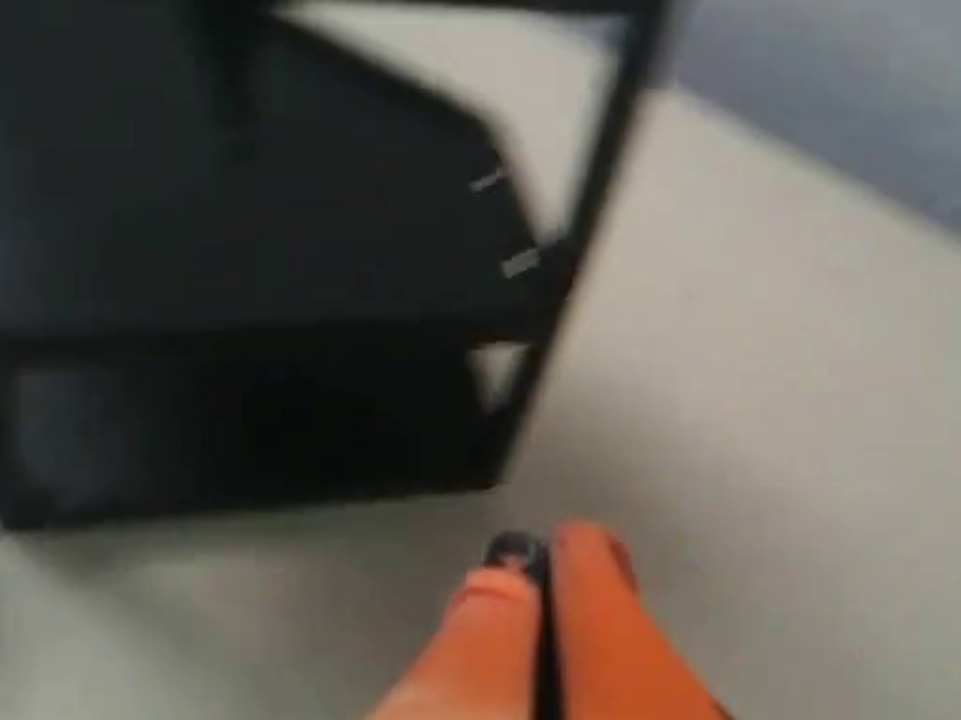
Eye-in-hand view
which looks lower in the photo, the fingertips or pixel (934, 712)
pixel (934, 712)

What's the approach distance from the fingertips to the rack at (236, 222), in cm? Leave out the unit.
23.1

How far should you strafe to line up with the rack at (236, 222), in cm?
11.1 left

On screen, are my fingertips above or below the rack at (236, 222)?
below

